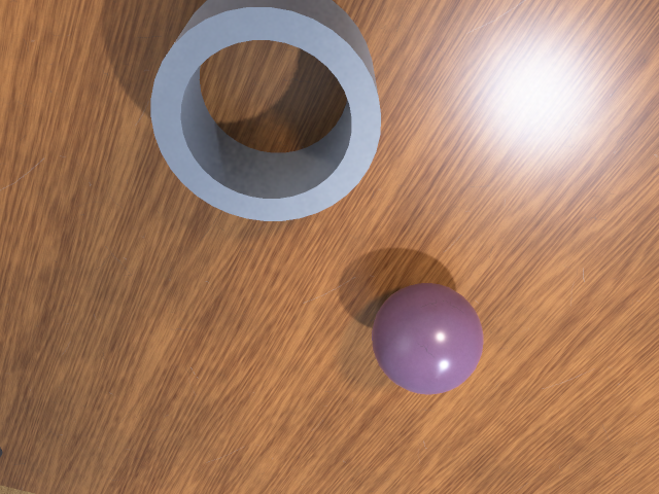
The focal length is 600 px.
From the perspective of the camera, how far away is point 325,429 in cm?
47.1

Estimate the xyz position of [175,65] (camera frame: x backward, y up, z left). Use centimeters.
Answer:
(-25.4, 7.6, 6.5)

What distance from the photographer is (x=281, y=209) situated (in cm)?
29.6

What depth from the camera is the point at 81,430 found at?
1.547ft

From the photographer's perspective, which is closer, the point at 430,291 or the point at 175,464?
the point at 430,291

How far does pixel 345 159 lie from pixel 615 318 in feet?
0.78

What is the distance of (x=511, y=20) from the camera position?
0.29 meters

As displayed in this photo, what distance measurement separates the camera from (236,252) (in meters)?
0.37

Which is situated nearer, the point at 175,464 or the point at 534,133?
the point at 534,133

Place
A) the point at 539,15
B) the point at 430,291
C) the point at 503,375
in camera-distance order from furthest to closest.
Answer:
the point at 503,375, the point at 430,291, the point at 539,15

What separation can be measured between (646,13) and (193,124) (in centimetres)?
22.2

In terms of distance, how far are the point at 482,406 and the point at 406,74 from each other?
0.27 m

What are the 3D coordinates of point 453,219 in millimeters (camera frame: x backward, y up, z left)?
(-357, 16, -73)

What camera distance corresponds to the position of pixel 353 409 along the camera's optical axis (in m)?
0.46

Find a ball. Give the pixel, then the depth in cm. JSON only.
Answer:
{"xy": [427, 339], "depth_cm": 33.4}

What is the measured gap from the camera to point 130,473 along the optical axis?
0.51 meters

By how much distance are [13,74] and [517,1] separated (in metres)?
0.25

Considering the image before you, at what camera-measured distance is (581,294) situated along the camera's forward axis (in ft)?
1.28
